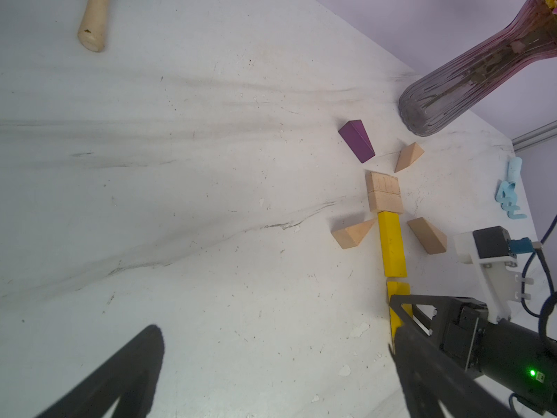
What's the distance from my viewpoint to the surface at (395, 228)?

13.8 inches

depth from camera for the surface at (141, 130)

9.5 inches

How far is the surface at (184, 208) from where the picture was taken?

9.4 inches

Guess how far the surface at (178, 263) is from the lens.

8.8 inches

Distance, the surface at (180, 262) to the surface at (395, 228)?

11.7 inches

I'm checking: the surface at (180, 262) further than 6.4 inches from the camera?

Yes

